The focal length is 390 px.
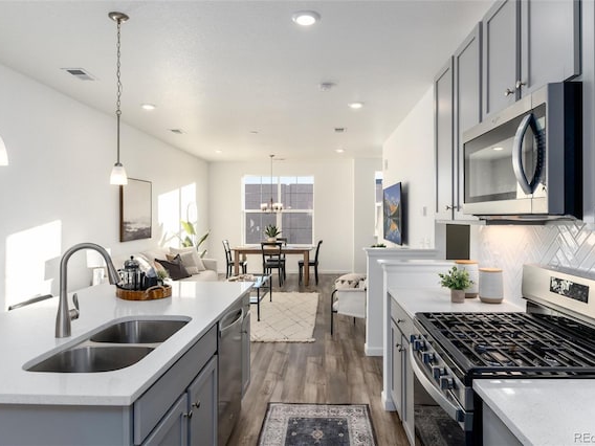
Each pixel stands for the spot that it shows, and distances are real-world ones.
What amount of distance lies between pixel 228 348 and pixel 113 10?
2171 millimetres

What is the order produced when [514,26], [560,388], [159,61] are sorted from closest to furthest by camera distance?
[560,388], [514,26], [159,61]

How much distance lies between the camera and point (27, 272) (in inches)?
150

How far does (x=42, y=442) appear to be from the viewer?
1201 mm

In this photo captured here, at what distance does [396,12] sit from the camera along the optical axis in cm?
241

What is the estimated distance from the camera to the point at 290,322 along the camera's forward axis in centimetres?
518

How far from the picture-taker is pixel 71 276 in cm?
450

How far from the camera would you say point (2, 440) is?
1.21 metres

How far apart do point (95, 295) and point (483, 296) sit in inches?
93.6

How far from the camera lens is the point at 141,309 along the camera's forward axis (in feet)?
7.04

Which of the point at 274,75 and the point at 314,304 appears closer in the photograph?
the point at 274,75

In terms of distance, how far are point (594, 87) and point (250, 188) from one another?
8.80 meters

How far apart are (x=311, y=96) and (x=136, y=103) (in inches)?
79.2

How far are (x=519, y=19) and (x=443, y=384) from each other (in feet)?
4.83

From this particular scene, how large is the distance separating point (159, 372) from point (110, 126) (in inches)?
186

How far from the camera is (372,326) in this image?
13.1 feet

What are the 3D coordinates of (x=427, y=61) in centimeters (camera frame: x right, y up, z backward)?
(106, 131, -317)

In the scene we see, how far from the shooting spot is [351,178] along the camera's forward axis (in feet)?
30.6

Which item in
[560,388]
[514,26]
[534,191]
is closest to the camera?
[560,388]

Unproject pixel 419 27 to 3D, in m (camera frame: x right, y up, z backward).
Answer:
(0.82, 1.30, -2.61)

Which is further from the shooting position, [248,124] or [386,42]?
[248,124]

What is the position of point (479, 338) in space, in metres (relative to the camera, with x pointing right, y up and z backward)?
(0.72, -0.46, -1.55)

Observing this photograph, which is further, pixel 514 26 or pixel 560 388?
pixel 514 26
